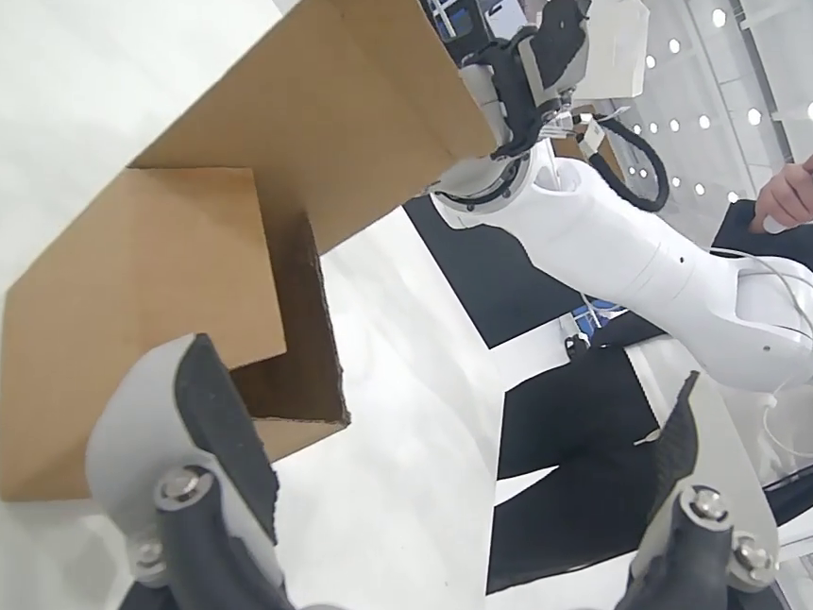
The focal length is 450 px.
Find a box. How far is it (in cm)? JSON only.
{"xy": [348, 107], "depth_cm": 13.7}
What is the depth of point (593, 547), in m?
0.67
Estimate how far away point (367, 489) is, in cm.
30.1
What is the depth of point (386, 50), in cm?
12.4
